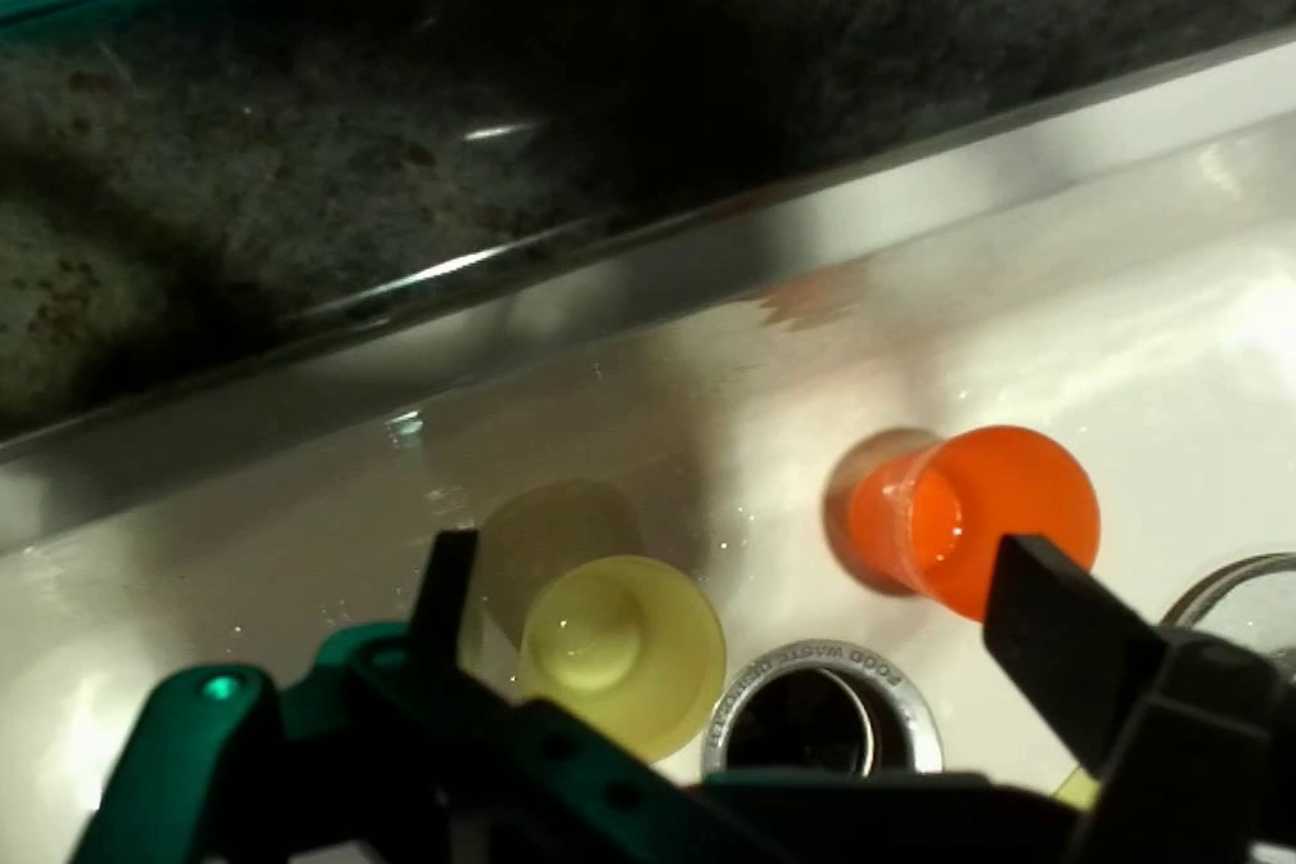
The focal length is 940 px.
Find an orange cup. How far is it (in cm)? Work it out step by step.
Location: (993, 484)
Edges: (875, 568), (1081, 468)
Size in pixels = √((1081 - 875)² + (568 - 468)²) = 229 px
Actual size ≈ 9.1 cm
Distance from the camera = focal length × actual size / size in pixels = 940 × 9.1 / 229 = 37.4 cm
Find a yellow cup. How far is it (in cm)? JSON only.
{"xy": [622, 657], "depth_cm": 41.8}
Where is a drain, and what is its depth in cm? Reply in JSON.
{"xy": [822, 711], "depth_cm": 44.0}
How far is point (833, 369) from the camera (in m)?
0.44
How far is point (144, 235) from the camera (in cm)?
20.4
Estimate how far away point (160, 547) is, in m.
0.39
